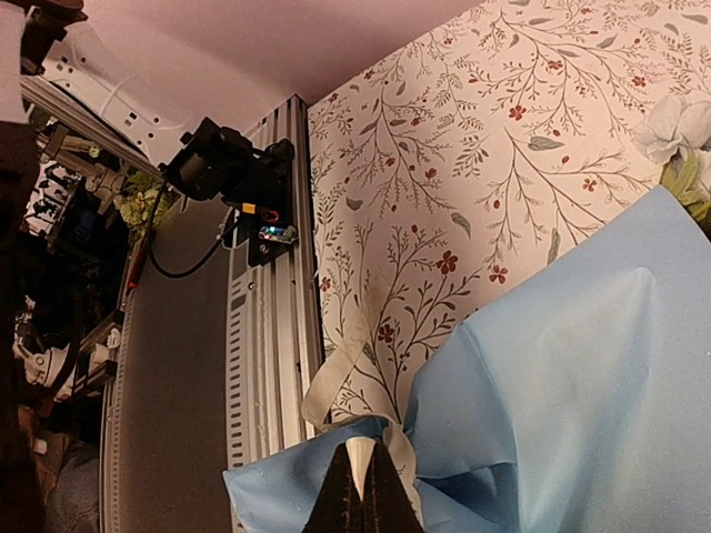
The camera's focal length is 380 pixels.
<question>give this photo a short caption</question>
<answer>gripper at a blue cloth and pale ribbon</answer>
<question>Could you check if the ribbon @ (339, 368) is closer to the camera than 10 centimeters? (Y/N)</question>
<answer>N.</answer>
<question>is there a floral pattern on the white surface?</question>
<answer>yes, it has red flowers and thin leafy branches on it.</answer>
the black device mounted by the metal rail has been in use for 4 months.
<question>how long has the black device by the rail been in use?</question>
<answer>4 months</answer>
<question>how far away is point (493, 221) from the camera in this shot
Report lengths in cm. Roughly is fine. Just the number.</question>
<answer>29</answer>
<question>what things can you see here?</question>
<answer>a light blue cloth or wrap, a pale ribbon, a floral-patterned surface, white flowers, a metal rail, a black device with a cable, and dark gripper fingers.</answer>
